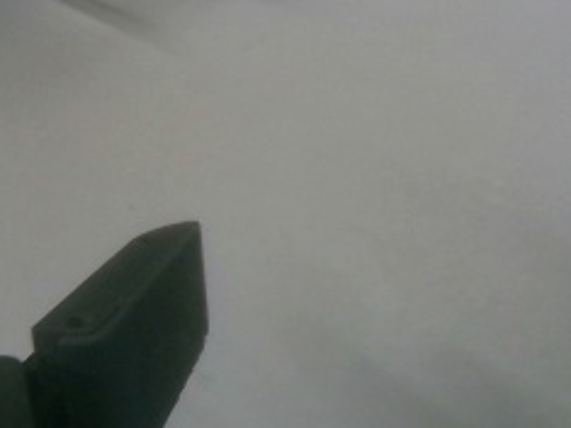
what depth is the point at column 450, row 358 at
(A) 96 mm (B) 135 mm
(B)

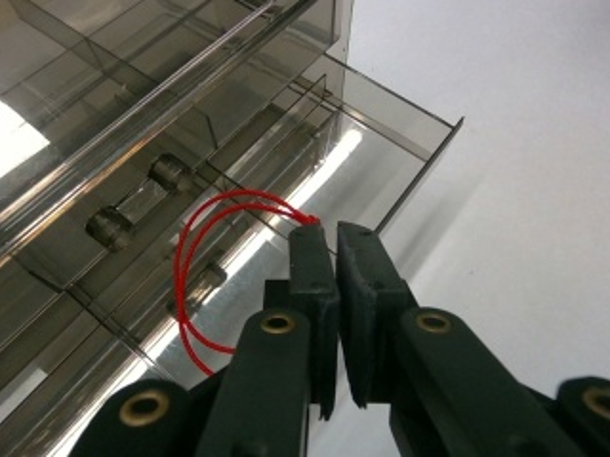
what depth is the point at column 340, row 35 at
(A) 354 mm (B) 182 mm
(B)

